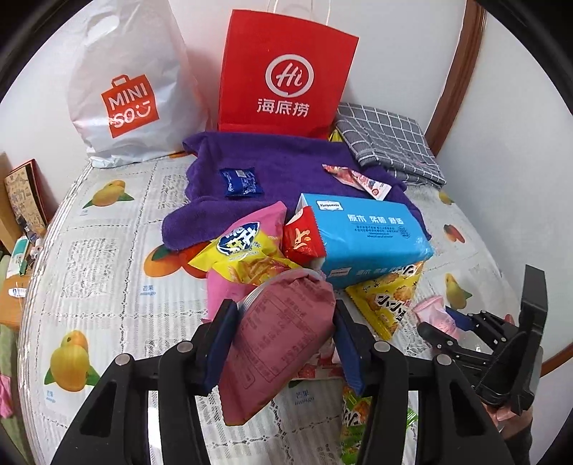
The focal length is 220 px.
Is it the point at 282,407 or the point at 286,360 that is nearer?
the point at 286,360

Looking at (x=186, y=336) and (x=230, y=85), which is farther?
(x=230, y=85)

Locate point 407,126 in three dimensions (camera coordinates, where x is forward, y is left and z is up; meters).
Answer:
(0.498, -0.366, 0.359)

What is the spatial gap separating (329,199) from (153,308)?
20.9 cm

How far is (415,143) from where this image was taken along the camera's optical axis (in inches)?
19.65

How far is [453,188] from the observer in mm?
572

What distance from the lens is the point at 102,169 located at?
0.930ft

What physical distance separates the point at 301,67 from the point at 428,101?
0.53m

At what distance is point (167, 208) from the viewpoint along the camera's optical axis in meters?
0.25

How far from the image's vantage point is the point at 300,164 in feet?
1.23

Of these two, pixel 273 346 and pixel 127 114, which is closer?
pixel 273 346

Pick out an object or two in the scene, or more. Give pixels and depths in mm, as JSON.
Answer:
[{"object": "tablecloth", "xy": [107, 272], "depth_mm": 180}, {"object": "red paper bag", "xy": [287, 75], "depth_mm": 288}, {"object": "dusky pink packet", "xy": [277, 340], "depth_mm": 91}, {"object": "small blue sachet", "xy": [241, 183], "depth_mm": 282}, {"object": "blue tissue pack", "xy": [368, 243], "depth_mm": 198}]

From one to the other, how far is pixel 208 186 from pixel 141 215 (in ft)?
0.32

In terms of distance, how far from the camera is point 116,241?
205 millimetres

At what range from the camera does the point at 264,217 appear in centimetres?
19.3

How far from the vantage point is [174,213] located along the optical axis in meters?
0.21

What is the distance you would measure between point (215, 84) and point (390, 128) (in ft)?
1.50

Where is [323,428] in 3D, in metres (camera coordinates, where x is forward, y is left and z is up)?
(0.134, -0.034, -0.149)
